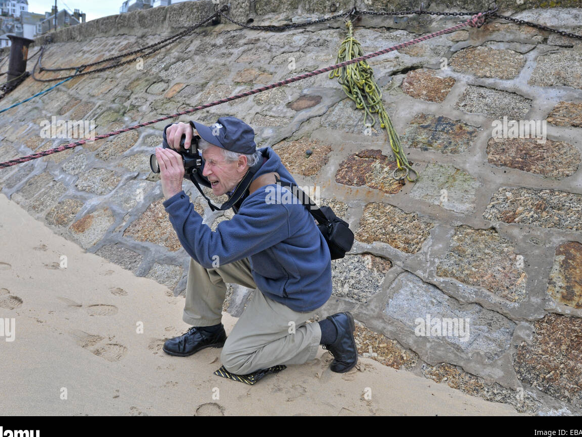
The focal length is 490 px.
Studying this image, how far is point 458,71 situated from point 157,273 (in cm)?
252

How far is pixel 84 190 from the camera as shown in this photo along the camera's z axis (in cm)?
414

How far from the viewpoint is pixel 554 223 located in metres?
2.54

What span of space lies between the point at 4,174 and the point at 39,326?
3.31m

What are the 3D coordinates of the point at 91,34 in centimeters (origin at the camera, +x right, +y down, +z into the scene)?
(-331, -305, 812)

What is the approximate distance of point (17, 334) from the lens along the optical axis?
2.26 metres

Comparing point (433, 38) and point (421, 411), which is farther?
point (433, 38)

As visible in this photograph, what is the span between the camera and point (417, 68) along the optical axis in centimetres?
365

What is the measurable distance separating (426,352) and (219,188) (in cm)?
125

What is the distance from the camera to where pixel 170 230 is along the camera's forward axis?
3350mm

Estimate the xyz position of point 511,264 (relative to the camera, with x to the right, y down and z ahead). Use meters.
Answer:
(1.12, 0.23, 2.47)

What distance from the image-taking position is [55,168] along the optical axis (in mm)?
4669

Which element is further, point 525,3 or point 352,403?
point 525,3

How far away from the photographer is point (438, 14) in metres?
3.97

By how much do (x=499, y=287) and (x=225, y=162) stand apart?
147 cm

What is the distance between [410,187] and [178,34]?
411 centimetres

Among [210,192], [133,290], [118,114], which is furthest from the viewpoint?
[118,114]

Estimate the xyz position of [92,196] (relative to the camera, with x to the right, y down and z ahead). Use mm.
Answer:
(-1630, -183, 4014)

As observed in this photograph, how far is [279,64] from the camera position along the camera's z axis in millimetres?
4415

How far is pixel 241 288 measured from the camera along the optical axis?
113 inches

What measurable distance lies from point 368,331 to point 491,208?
0.98m
